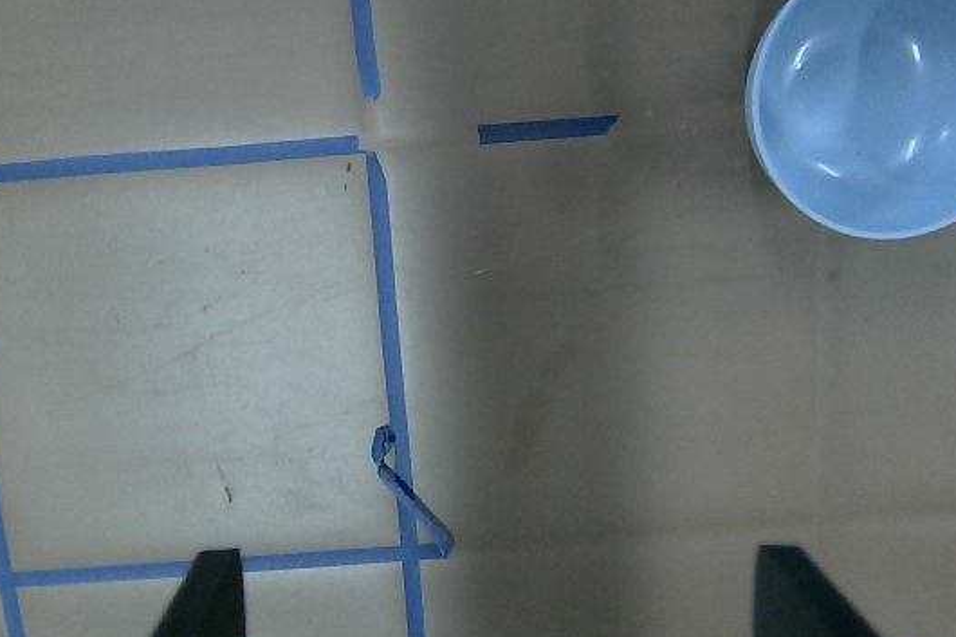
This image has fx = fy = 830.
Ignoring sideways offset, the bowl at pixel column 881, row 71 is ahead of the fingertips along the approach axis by 11 in.
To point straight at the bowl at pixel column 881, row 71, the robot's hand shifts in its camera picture up.
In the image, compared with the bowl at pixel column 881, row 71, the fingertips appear lower.
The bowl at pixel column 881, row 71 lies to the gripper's right.
